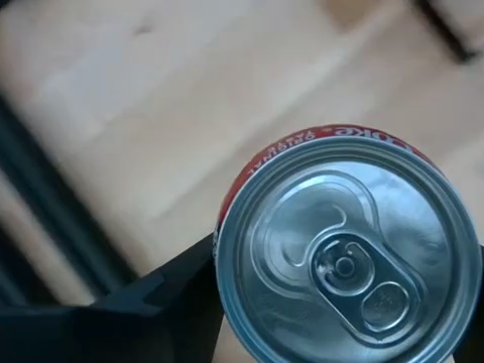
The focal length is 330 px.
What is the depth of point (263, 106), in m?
0.203
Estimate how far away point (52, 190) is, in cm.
20.5
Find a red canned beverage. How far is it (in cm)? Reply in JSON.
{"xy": [347, 248], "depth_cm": 7.7}
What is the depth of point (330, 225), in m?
0.078
